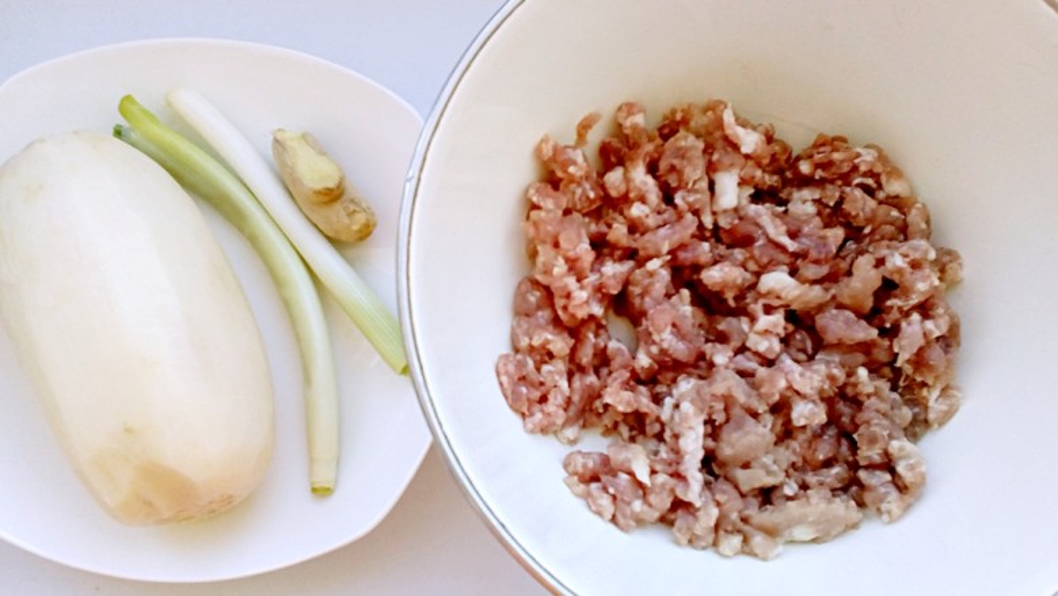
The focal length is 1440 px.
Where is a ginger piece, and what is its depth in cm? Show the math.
Location: (322, 188)
Opposite edges: (274, 131), (362, 239)
Size in the image = sqrt((362 - 274)^2 + (239 - 131)^2) = 139 px
Real size ≈ 5.1 cm
Depth = focal length * real size / size in the image = 1440 * 5.1 / 139 = 52.8 cm
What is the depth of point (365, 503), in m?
0.52
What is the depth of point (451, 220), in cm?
45.2
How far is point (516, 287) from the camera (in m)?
0.48
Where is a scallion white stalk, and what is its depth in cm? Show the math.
Location: (277, 264)
Opposite edges: (128, 95), (334, 486)
Size in the image = sqrt((334 - 128)^2 + (486 - 95)^2) = 442 px
Real size ≈ 16.2 cm
Depth = focal length * real size / size in the image = 1440 * 16.2 / 442 = 52.8 cm
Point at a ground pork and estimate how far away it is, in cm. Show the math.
Location: (733, 329)
Opposite edges: (537, 154), (924, 479)
Size in the image = sqrt((924 - 537)^2 + (479 - 154)^2) = 505 px
Real size ≈ 16.5 cm
Depth = focal length * real size / size in the image = 1440 * 16.5 / 505 = 47.0 cm
